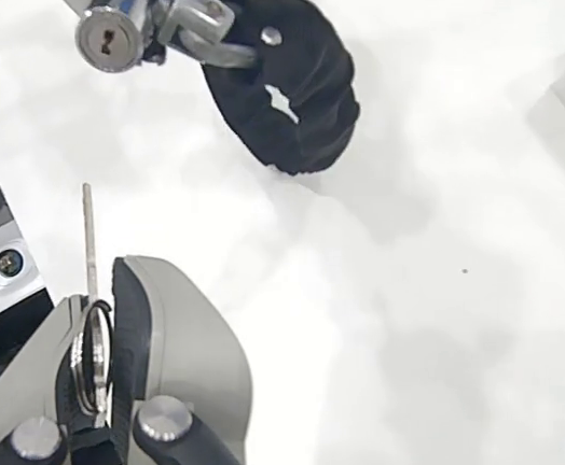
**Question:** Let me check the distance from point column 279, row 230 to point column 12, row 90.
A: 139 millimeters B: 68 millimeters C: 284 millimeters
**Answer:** C

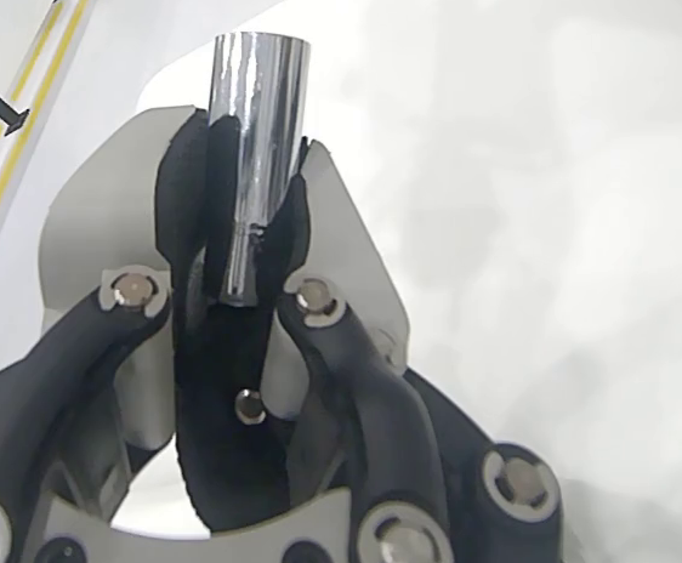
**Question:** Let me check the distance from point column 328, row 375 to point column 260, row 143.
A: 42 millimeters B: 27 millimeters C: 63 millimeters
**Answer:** A

